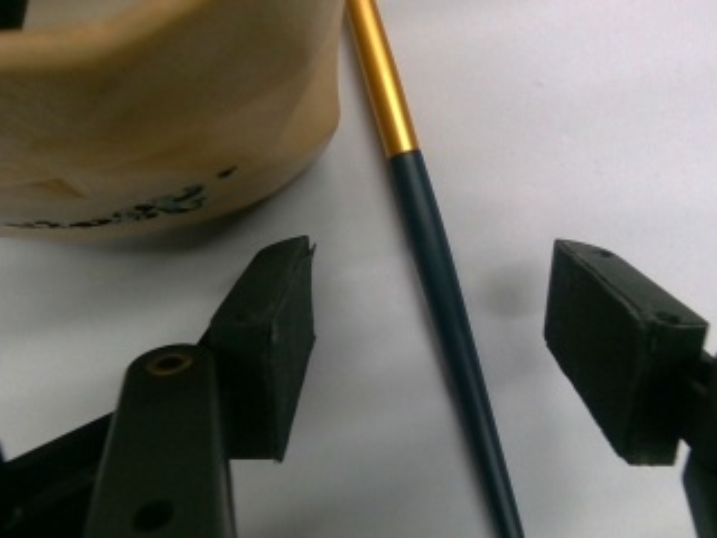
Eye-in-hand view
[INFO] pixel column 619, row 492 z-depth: 11.3 cm
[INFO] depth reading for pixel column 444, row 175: 10.9 cm
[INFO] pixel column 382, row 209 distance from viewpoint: 10.8 cm
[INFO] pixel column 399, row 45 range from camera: 10.8 cm
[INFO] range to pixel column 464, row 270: 11.0 cm
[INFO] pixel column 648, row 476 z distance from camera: 11.3 cm
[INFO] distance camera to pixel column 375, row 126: 10.8 cm
